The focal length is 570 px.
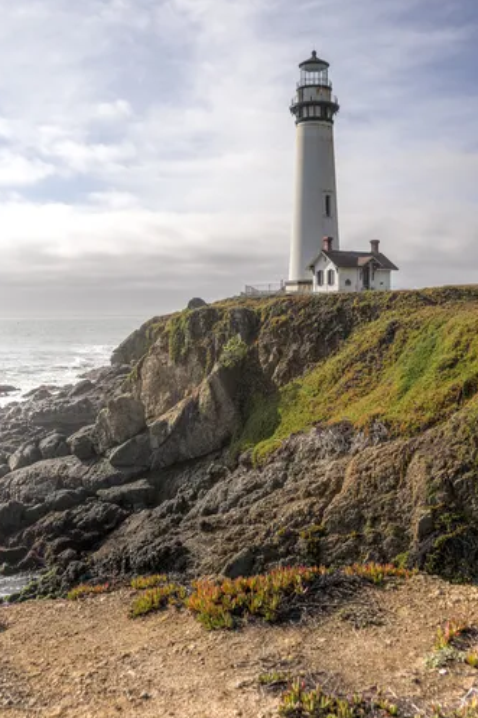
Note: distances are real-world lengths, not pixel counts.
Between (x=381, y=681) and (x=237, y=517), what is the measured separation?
9143 millimetres

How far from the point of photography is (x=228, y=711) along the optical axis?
8.70 metres

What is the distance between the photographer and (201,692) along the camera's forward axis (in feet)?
30.6

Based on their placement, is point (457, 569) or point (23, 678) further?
point (457, 569)

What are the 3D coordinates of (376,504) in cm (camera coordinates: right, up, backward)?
(367, -390, -1524)

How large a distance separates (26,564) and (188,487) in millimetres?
6442

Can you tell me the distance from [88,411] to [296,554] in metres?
23.2

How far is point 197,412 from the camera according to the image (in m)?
25.6

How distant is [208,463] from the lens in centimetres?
2407

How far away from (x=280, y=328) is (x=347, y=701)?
2024 centimetres

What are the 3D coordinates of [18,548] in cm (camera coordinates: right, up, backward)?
(-825, -706, -2122)

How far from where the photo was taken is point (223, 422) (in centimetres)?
2526

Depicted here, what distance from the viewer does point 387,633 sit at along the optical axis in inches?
421

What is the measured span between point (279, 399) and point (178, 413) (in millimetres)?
4712

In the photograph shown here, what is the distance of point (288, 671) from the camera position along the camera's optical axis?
9521 millimetres

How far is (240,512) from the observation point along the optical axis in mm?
18146

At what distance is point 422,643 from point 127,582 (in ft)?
26.8

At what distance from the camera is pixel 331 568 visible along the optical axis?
552 inches

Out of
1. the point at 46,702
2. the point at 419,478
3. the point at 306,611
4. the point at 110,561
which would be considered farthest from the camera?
the point at 110,561

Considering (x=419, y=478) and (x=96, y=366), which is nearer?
(x=419, y=478)

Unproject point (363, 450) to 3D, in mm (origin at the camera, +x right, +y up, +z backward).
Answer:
(3881, -2846, -17793)

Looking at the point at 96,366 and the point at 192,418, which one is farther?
the point at 96,366

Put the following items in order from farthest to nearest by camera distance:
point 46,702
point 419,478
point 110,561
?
point 110,561 → point 419,478 → point 46,702
